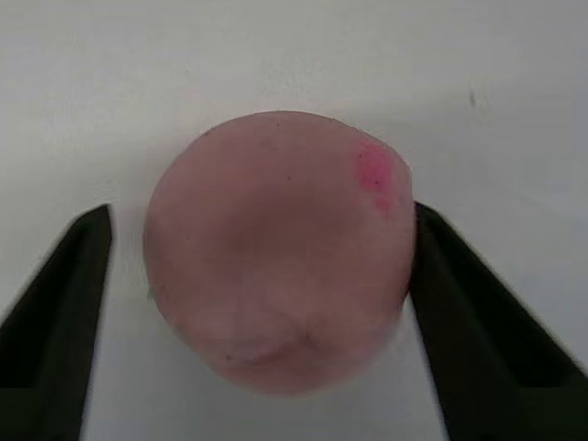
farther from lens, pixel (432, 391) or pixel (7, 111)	Pixel (432, 391).
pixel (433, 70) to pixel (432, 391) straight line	0.102 m.
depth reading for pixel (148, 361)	0.165 m.
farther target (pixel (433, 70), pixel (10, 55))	Pixel (433, 70).
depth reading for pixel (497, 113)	0.177 m.
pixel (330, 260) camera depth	0.121 m.
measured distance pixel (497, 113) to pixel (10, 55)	0.148 m.
